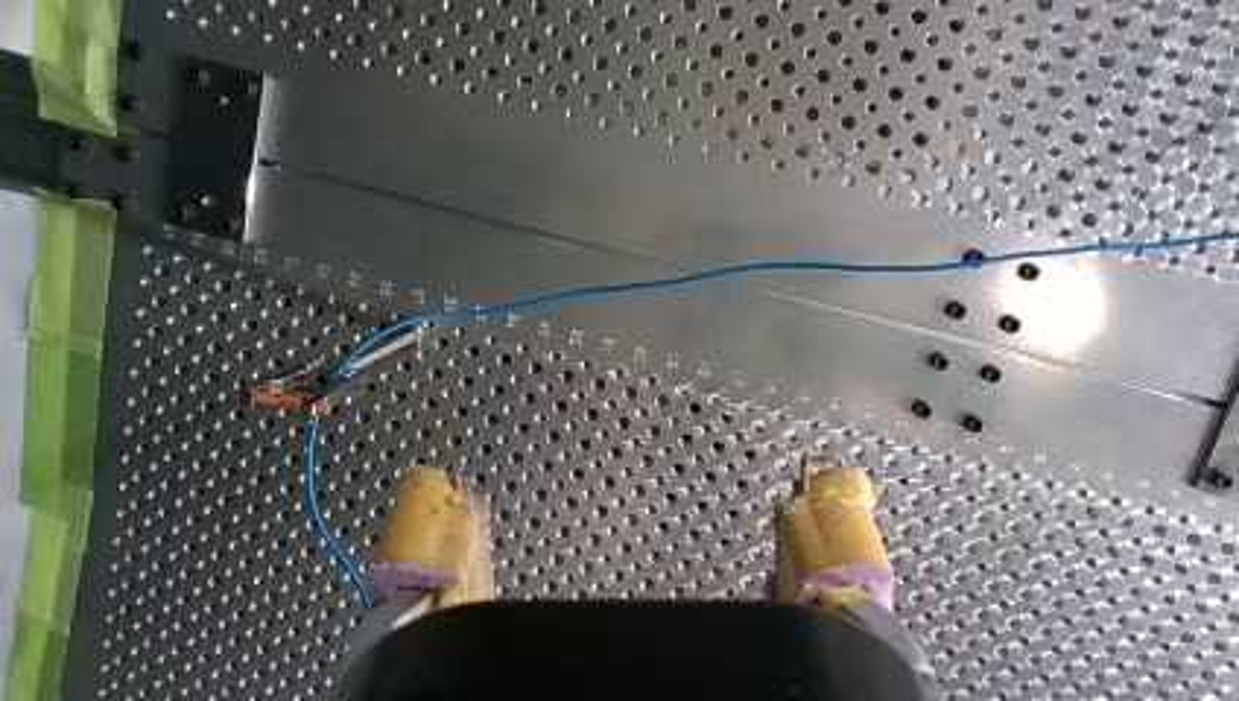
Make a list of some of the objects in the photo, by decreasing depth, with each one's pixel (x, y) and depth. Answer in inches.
green tape: [68, 293], 21.9 in
black metal bracket: [182, 156], 20.7 in
green tape: [74, 45], 20.3 in

